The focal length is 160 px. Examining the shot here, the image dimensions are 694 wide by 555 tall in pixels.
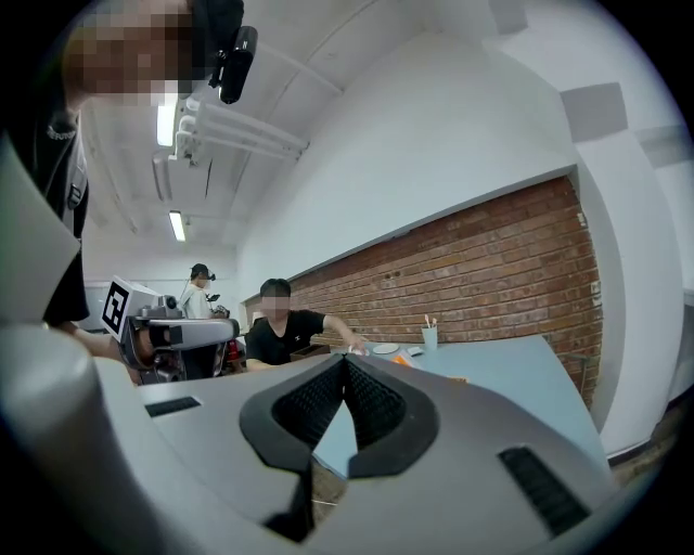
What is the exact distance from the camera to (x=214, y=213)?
2.79 metres

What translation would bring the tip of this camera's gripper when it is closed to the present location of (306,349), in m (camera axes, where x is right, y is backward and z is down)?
(-0.231, -0.786, 0.377)

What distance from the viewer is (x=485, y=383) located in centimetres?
36.8

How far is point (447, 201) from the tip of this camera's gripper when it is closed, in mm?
845

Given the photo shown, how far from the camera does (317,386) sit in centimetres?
8.0

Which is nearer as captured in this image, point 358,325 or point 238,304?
point 358,325

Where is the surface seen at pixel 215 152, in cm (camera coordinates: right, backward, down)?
(-184.0, -158.0, -172.7)

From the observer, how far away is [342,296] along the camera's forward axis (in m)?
1.37

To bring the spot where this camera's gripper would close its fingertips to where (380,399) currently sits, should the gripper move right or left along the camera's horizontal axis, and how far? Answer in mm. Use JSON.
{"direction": "right", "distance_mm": 24}

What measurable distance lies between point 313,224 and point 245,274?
281.5cm

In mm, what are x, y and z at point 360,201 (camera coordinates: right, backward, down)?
(89, -1039, -502)

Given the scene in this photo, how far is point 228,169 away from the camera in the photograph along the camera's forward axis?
193.7 centimetres

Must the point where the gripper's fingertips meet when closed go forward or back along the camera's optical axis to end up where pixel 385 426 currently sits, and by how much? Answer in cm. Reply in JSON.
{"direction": "back", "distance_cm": 4.1}

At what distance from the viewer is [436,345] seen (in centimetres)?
75.4

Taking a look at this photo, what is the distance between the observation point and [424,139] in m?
0.70

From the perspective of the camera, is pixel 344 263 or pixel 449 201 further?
pixel 344 263

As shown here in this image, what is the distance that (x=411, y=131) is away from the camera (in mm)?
748

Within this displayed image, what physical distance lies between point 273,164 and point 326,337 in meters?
2.51

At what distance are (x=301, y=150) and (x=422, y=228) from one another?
1712 millimetres

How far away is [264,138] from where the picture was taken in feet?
4.53

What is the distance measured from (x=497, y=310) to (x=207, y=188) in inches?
151.64

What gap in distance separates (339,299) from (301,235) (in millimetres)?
741

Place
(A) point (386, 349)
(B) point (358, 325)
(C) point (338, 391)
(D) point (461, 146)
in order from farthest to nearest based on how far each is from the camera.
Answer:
(B) point (358, 325) → (A) point (386, 349) → (D) point (461, 146) → (C) point (338, 391)

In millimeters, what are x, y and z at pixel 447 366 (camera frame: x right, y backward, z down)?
(406, -555, 370)

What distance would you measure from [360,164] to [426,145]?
18.85 inches

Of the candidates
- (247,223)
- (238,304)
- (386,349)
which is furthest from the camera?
(238,304)

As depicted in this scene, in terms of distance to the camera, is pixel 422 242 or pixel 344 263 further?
pixel 344 263
